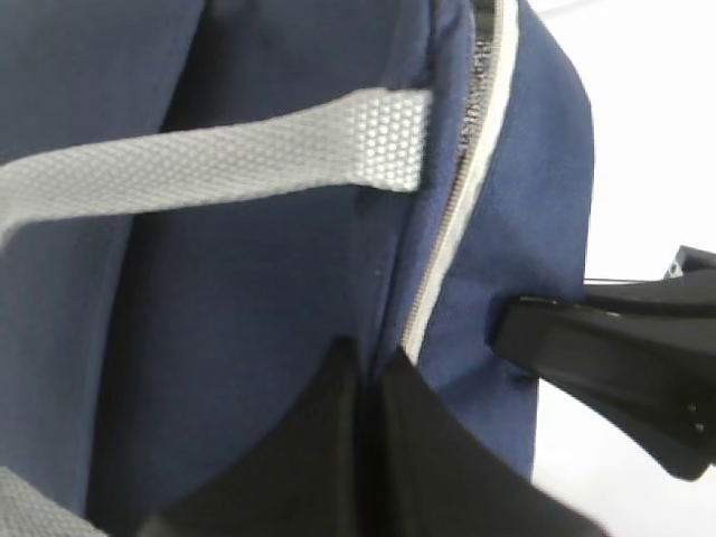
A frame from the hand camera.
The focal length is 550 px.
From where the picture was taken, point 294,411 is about 86 mm away.
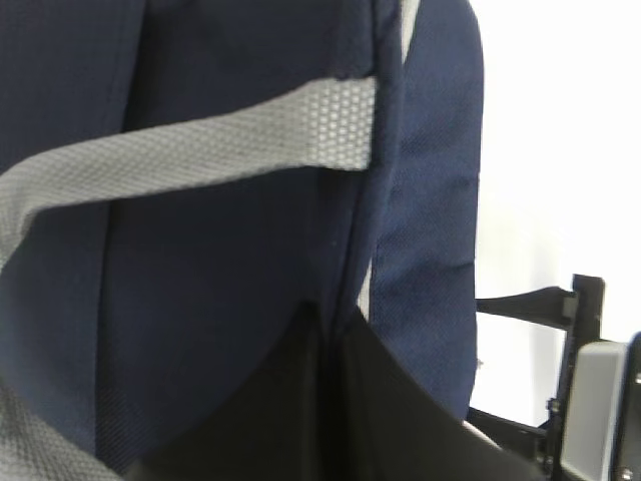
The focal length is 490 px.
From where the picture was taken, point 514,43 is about 482 mm away.
